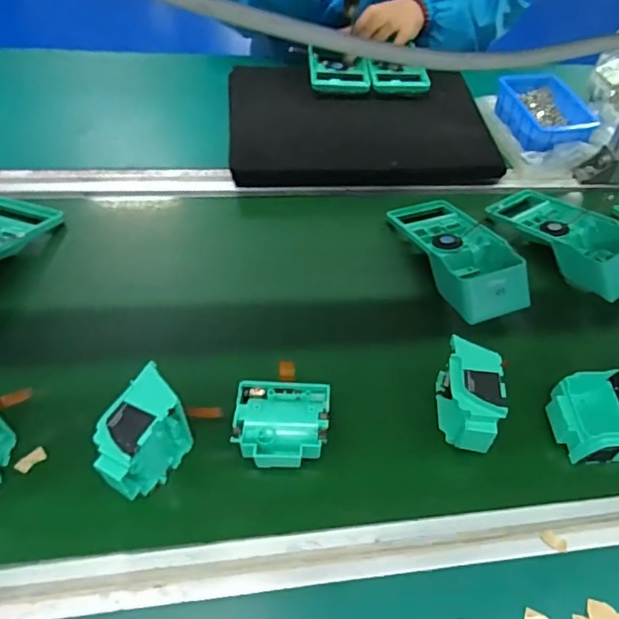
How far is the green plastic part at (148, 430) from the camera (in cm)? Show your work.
Endpoints: (178, 397), (105, 482)
True span ≈ 8.4 cm
Span in the image = √((178 − 105)² + (482 − 397)²) = 112 px
Focal length ≈ 540 px
Distance from the camera = focal length × true span ÷ span in the image = 540 × 8.4 ÷ 112 = 40.5 cm
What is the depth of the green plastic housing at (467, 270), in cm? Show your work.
Endpoints: (412, 205), (514, 312)
True span ≈ 16.2 cm
Span in the image = √((514 − 412)² + (312 − 205)²) = 148 px
Distance from the camera = focal length × true span ÷ span in the image = 540 × 16.2 ÷ 148 = 59.1 cm
